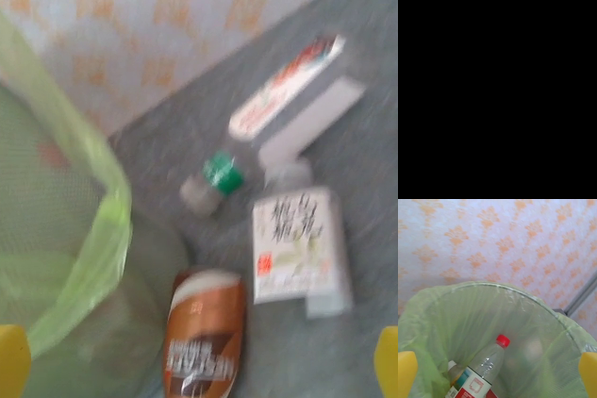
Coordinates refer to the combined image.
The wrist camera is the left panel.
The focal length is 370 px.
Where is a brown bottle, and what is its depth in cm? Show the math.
Pixel: (204, 344)
Endpoints: (164, 347), (240, 357)
Span in the image = √((240 - 164)² + (357 - 347)²) = 77 px
Physical span ≈ 5.7 cm
Distance from the camera = focal length × physical span / span in the image = 370 × 5.7 / 77 = 27.4 cm
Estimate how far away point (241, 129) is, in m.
0.333
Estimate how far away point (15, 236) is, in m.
0.191
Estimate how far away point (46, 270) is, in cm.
20.5
